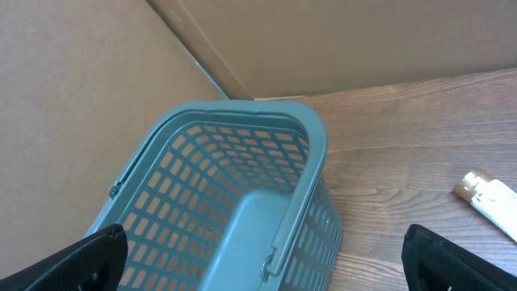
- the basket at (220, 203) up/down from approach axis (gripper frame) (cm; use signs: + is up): -26.3
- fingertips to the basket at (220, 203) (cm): 44.7
